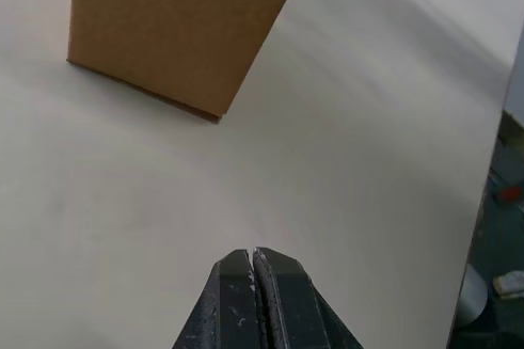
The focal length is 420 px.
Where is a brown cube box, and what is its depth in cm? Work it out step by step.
Pixel: (181, 36)
Opposite edges: (69, 45), (260, 45)
Size in pixels = 260 - 69 = 191 px
Actual size ~ 7.3 cm
Depth = focal length * actual size / size in pixels = 420 * 7.3 / 191 = 16.1 cm
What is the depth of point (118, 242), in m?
0.139
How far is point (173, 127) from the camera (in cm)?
17.3
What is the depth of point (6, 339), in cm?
11.2
